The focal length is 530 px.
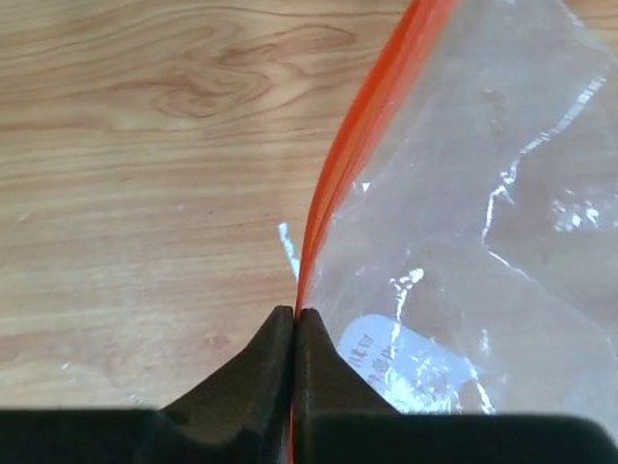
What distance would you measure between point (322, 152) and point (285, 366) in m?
0.128

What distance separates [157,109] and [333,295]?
10.2 cm

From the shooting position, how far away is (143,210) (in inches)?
8.43

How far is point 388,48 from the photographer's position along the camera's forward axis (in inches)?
8.34

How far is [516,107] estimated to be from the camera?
21.6 centimetres

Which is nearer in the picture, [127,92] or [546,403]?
[127,92]

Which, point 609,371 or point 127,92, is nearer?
point 127,92

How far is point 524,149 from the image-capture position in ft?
0.714

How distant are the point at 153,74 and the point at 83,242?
7.2cm

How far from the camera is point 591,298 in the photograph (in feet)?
0.742

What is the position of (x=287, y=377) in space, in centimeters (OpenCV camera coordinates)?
(-0.4, 2.7, 9.9)

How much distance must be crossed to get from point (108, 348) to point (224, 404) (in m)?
0.156

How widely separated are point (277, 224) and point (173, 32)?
0.085m

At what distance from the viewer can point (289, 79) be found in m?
0.212

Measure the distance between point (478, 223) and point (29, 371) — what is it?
0.196 metres

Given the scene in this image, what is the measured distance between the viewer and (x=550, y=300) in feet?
0.740

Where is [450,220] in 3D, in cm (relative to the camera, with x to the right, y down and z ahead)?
(5.9, -0.5, 22.0)

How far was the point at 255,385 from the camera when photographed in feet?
0.293

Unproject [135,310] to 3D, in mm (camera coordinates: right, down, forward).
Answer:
(-71, 32, 218)

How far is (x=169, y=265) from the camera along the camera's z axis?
21.7 cm
